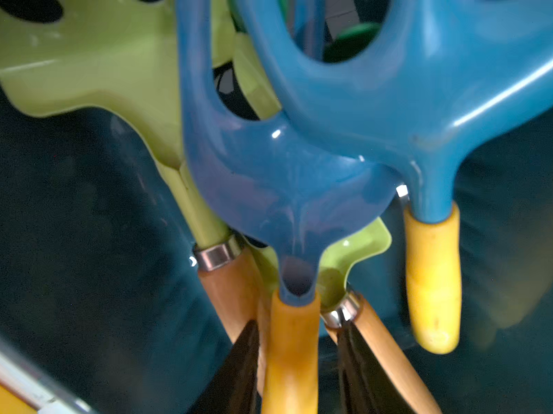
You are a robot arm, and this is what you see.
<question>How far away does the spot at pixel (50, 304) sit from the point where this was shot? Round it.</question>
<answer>3 inches</answer>
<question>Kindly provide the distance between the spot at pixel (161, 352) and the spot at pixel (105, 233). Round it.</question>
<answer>2 inches</answer>
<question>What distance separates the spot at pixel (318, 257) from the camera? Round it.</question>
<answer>3 inches</answer>
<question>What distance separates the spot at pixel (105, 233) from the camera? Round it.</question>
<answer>4 inches</answer>
